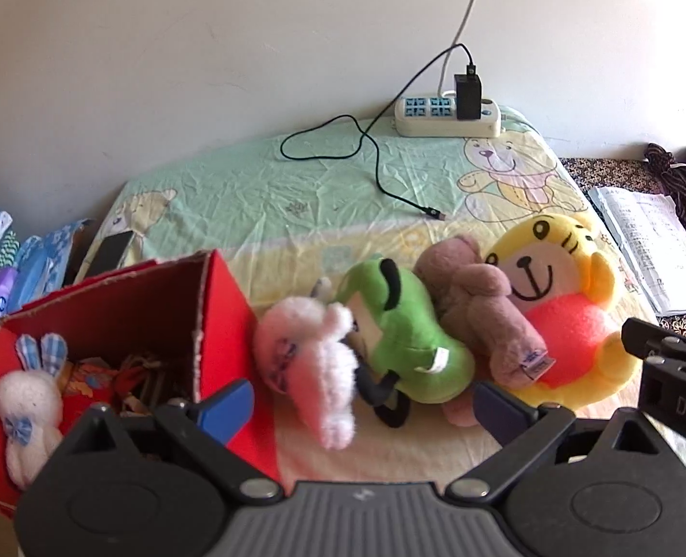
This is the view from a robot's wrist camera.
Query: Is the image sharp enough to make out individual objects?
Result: Yes, the objects are clear enough to make out individually.
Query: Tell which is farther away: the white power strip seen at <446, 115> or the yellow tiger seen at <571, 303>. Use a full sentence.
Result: Comparing how far the white power strip seen at <446, 115> and the yellow tiger seen at <571, 303> are from the camera, the farther is the white power strip.
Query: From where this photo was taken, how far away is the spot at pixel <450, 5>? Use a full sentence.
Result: Seen from the camera, the spot at pixel <450, 5> lies at a depth of 42.6 centimeters.
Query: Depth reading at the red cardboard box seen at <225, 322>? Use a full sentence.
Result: The z-distance from the camera to the red cardboard box seen at <225, 322> is 23.4 centimeters.
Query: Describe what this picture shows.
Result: A dark gripper is in front of a row of plush toys beside an open red box holding more toys, with a power strip and a black cable behind them on a patterned cloth.
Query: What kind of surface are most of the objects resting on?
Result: They are on a surface covered with a pale cloth printed with cartoon bears.
